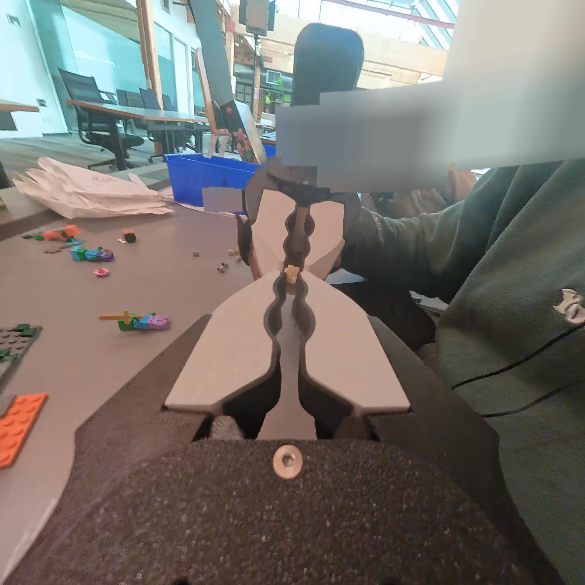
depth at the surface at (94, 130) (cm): 282
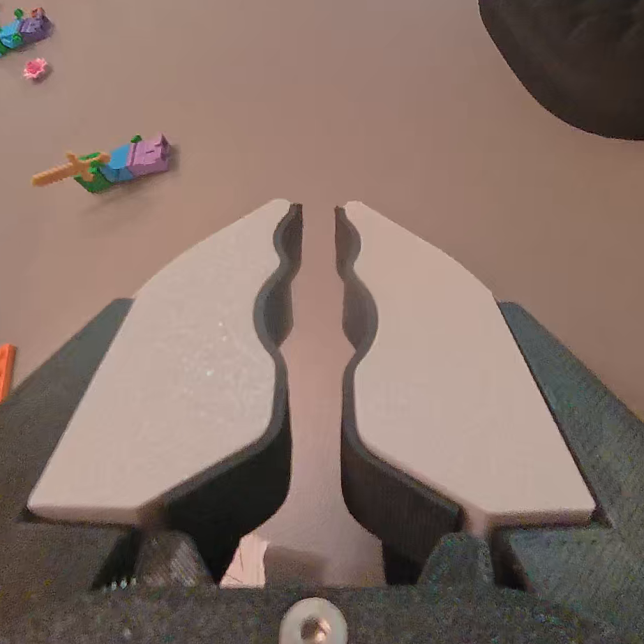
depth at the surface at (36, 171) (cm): 28
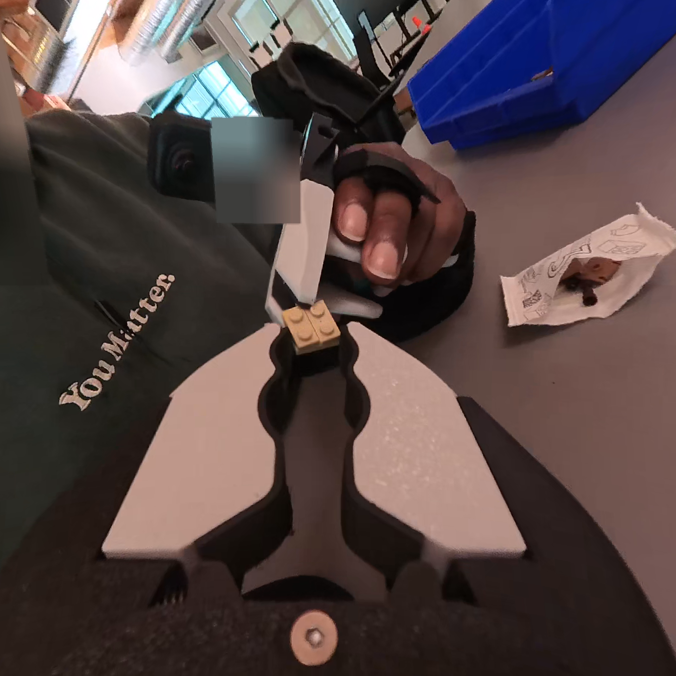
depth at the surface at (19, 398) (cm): 22
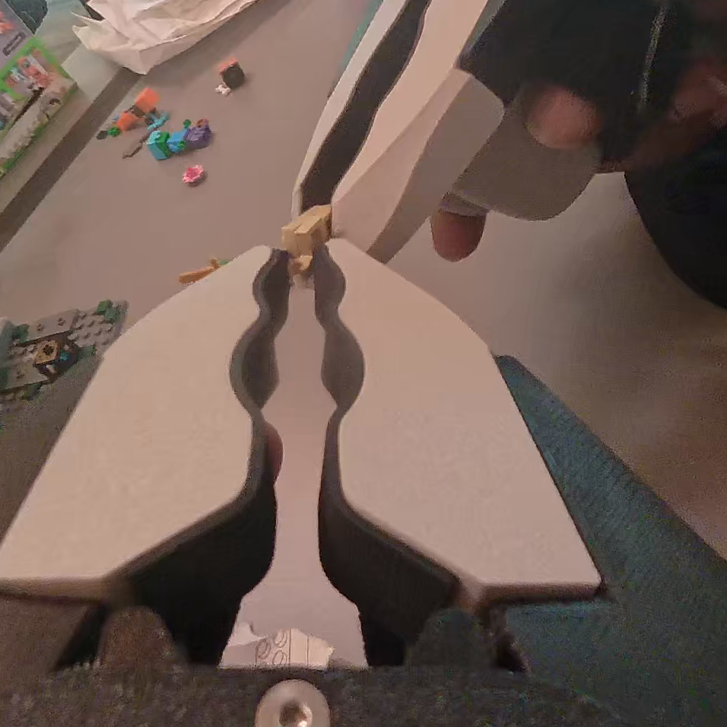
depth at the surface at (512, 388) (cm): 9
